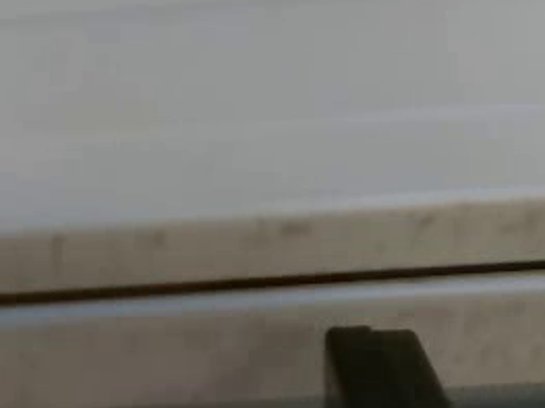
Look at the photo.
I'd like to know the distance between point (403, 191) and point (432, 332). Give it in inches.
1.1 in.
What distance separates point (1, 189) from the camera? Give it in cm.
20.6 cm.
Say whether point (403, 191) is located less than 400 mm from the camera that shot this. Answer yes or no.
Yes.
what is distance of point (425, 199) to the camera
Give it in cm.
20.8 cm.
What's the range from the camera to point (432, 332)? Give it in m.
0.220 m.
